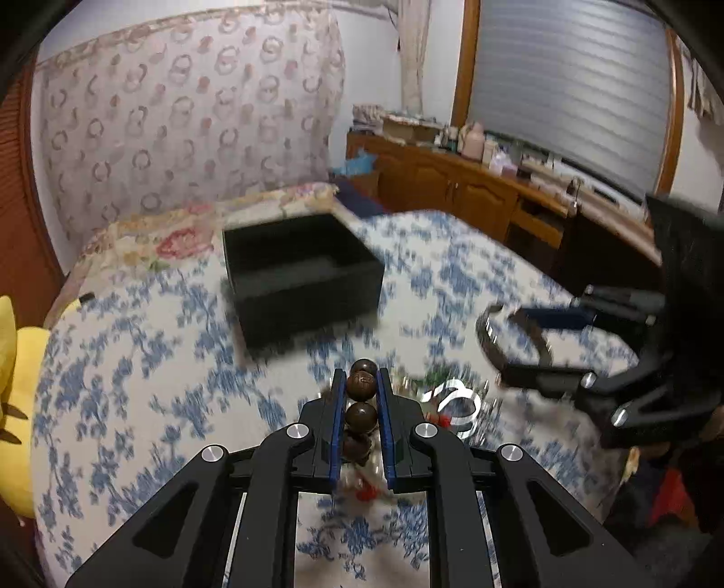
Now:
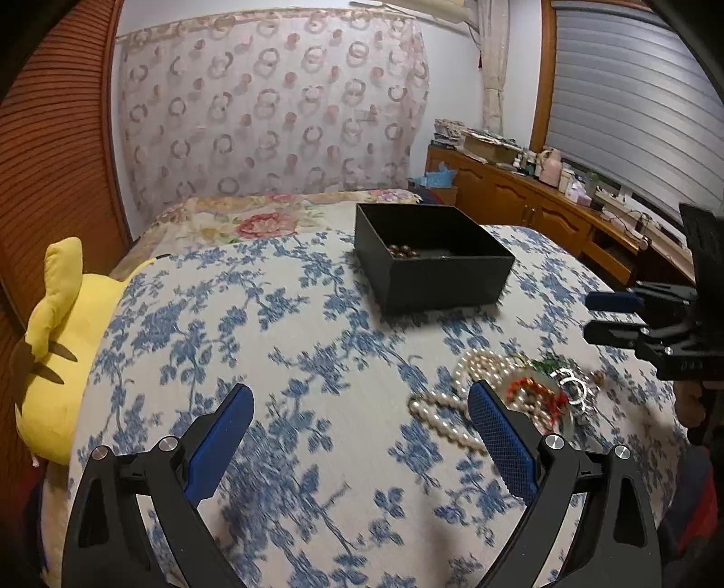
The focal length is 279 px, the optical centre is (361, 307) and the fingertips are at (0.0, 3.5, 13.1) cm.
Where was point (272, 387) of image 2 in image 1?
[153, 435]
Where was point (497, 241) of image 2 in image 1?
[367, 248]
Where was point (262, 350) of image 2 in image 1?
[144, 399]
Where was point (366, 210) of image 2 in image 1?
[228, 240]
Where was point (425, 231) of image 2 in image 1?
[301, 243]
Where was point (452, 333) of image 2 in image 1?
[318, 357]
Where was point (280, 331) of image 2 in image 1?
[158, 378]
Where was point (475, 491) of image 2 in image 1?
[339, 527]
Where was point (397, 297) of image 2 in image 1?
[254, 330]
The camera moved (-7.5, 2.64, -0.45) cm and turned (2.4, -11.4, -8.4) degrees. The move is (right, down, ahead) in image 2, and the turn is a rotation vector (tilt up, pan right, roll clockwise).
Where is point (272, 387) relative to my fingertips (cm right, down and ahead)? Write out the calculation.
Same point in image 1: (153, 435)
Lens distortion: too large to triangulate
Depth by eye ≈ 17.7 cm
Right of the camera ≈ -6.0 cm
Down from the camera ≈ 5.4 cm
Offset = (right, down, depth) - fingertips = (-6.0, 5.4, 17.7) - (0.0, 3.5, 13.1) = (-6.0, 1.9, 4.6) cm
Would the fingertips close on that exact spot? no
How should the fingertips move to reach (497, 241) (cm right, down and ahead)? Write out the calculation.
Same point in image 1: (367, 248)
Lens distortion: too large to triangulate
Depth by eye ≈ 25.4 cm
Right of the camera ≈ 13.7 cm
Down from the camera ≈ -6.7 cm
Offset = (right, down, depth) - fingertips = (13.7, -6.7, 25.4) - (0.0, 3.5, 13.1) = (13.7, -10.2, 12.3) cm
Would the fingertips close on that exact spot? no
